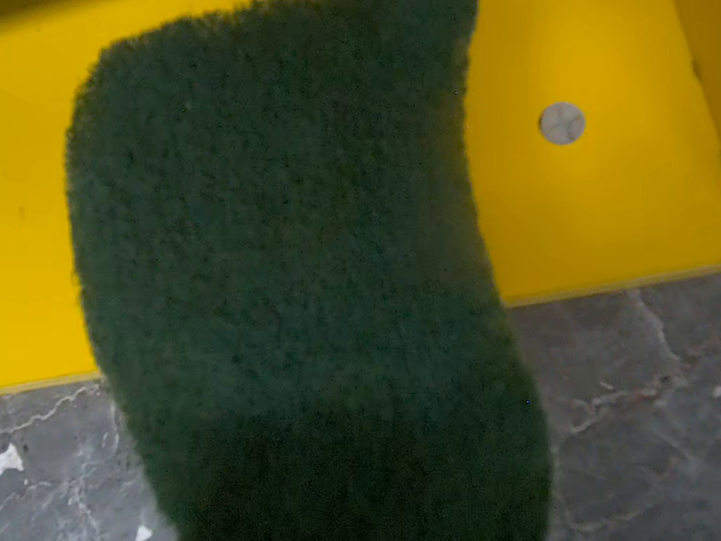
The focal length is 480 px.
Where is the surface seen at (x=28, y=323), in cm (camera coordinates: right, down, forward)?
(-8.8, 1.3, 12.7)

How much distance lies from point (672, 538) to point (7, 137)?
0.194m

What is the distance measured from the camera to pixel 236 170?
7.6cm

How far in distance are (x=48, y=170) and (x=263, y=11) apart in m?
0.092

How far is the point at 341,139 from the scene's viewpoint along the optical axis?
7.4cm

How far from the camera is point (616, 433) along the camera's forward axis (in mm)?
105

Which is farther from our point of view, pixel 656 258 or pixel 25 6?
pixel 25 6

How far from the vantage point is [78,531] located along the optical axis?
0.126 metres

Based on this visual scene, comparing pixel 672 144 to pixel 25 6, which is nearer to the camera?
pixel 672 144

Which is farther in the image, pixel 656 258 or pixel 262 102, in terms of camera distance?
pixel 656 258

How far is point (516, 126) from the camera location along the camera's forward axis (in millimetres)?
111

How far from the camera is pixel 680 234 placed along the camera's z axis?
101 mm

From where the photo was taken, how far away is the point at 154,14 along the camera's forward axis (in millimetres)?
137

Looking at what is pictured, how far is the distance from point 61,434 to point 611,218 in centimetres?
14.9

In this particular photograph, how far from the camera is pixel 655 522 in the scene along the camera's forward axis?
10.1 centimetres

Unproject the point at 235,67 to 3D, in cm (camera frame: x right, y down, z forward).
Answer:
(-2.0, -3.1, 7.8)

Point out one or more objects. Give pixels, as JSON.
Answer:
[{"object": "dark scourer", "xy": [302, 246]}]
